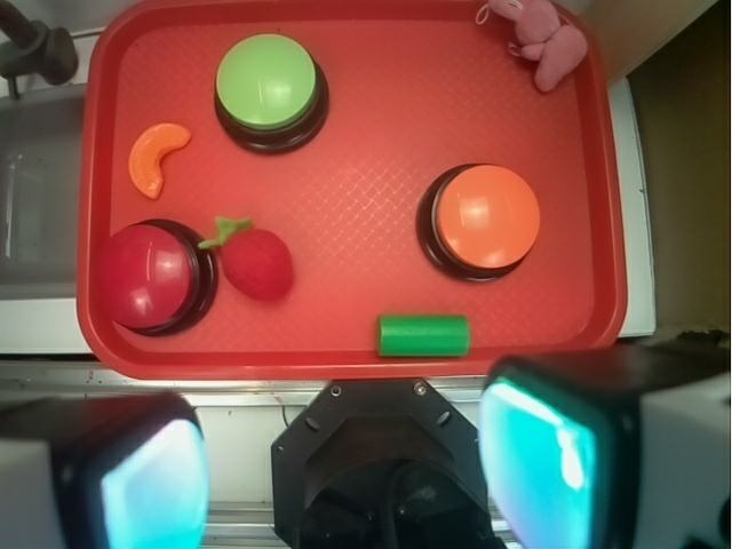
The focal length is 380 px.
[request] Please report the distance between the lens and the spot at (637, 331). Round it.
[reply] 11 inches.
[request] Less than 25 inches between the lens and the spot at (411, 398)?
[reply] Yep.
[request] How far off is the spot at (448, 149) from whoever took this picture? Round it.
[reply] 11 inches.
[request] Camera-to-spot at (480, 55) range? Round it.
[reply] 12 inches.
